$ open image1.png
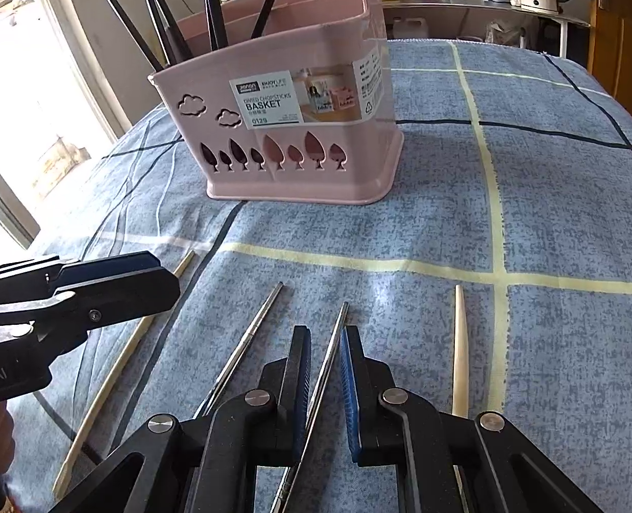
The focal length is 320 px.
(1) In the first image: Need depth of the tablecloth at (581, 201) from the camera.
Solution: 14.2 cm.
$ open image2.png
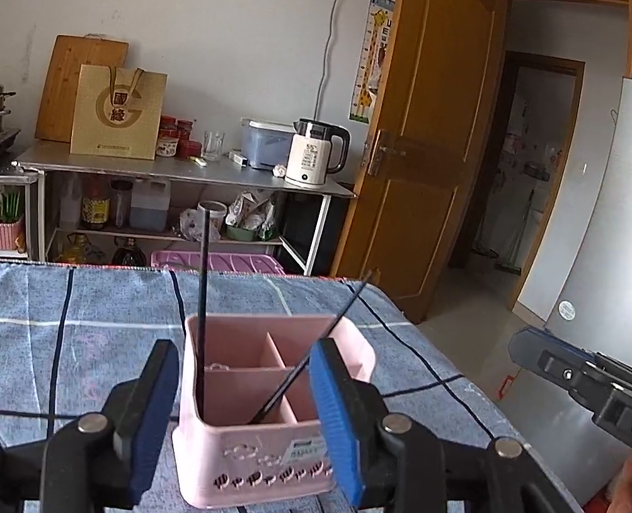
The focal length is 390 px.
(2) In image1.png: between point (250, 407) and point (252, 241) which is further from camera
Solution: Point (252, 241).
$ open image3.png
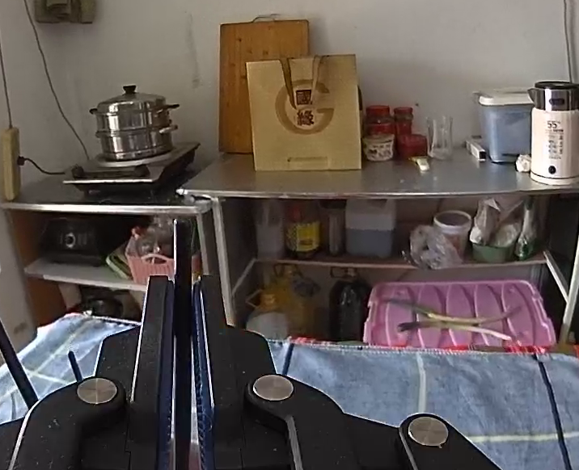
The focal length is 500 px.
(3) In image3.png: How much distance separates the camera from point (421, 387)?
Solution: 55.6 cm.
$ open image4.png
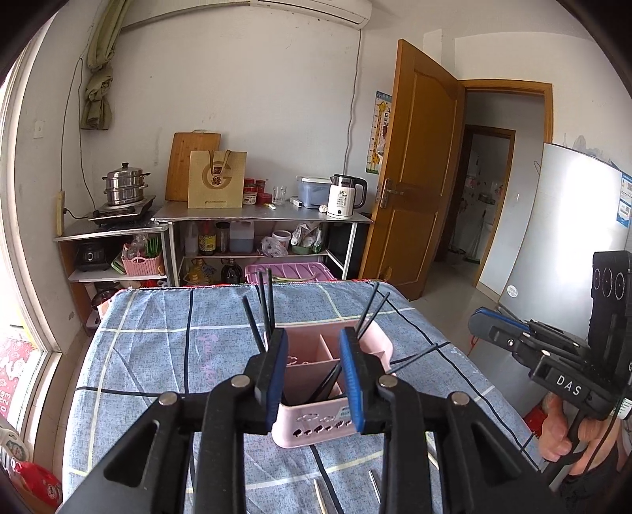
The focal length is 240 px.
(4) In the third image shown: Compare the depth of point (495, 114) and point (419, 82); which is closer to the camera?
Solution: Point (495, 114).
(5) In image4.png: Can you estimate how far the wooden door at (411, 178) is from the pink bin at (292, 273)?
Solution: 97.4 cm.
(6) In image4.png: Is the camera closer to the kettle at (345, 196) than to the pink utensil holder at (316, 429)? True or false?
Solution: False.
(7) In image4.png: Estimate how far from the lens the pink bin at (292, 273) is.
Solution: 150.3 cm.
